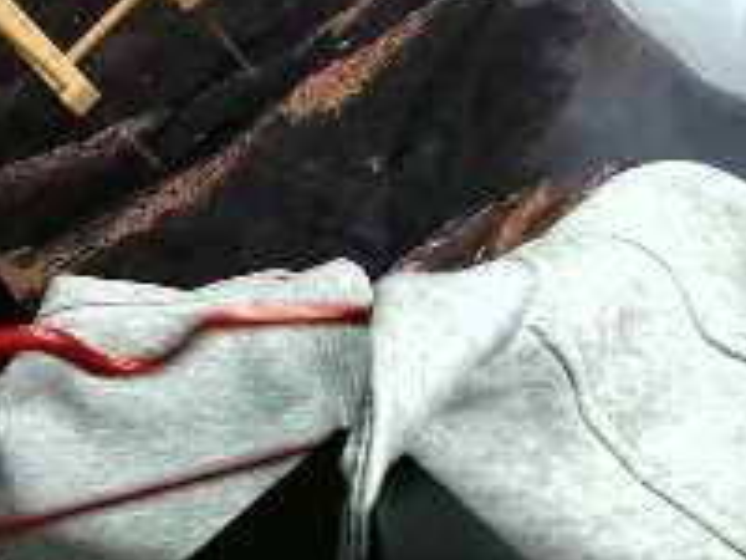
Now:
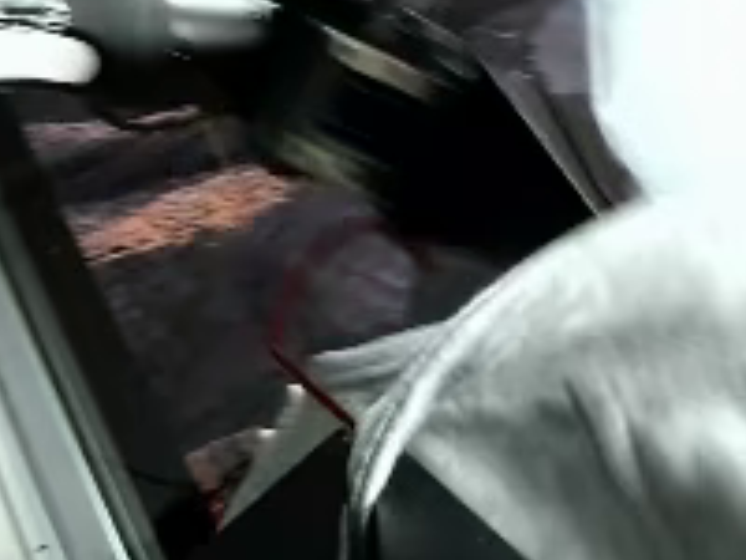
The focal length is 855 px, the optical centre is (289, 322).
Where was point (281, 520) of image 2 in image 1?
on the gripper
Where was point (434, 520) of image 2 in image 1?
on the gripper
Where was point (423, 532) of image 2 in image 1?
on the gripper
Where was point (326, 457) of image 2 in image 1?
on the gripper
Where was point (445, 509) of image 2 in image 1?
on the gripper
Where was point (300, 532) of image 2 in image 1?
on the gripper
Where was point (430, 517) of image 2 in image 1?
on the gripper
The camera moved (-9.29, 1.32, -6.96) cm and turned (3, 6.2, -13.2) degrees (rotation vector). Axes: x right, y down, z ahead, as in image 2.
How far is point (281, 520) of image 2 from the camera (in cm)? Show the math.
Match in image 1: it moves with the camera, so can't triangulate
Depth ≈ 12.1 cm
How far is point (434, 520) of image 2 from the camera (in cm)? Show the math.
Match in image 1: it moves with the camera, so can't triangulate
Depth ≈ 12.1 cm
